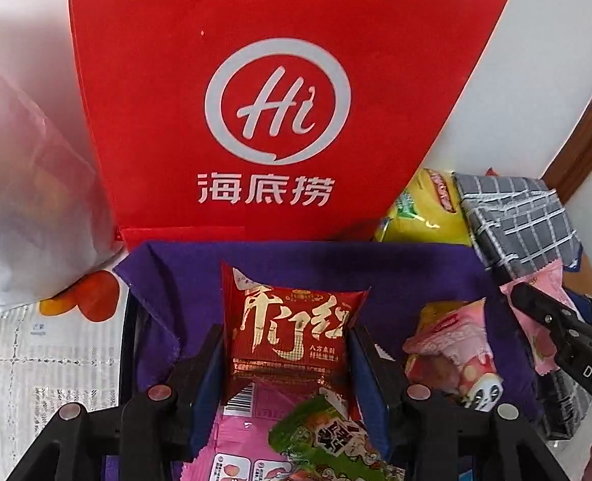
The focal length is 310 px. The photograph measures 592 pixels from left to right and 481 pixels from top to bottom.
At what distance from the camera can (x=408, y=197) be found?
0.311 meters

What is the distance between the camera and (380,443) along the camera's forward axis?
0.070m

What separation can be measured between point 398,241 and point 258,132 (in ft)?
0.613

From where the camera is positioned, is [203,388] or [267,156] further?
[267,156]

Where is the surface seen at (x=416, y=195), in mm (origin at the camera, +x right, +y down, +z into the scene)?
(130, -50, 318)

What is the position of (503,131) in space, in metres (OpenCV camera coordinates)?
(0.301, -0.161, 0.360)

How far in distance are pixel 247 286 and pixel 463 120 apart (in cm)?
36.2

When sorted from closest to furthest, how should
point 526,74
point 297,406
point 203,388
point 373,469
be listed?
point 203,388
point 373,469
point 297,406
point 526,74

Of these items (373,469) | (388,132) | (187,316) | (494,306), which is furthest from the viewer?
(494,306)

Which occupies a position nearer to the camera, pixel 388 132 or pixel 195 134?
pixel 195 134

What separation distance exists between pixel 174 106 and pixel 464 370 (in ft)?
0.727

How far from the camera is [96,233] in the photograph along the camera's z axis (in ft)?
0.734

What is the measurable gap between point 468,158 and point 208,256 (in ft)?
1.240

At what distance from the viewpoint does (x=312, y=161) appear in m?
0.201

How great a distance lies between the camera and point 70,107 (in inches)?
8.10

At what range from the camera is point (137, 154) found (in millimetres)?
168

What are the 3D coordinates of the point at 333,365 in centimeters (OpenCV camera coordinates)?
(1.3, 4.3, 10.2)

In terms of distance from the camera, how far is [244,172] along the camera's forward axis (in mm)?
199

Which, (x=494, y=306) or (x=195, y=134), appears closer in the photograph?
(x=195, y=134)

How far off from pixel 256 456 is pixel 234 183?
16.7cm

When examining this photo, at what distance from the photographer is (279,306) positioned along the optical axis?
11.0 centimetres

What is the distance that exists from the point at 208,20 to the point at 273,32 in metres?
0.032

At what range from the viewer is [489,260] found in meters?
0.299
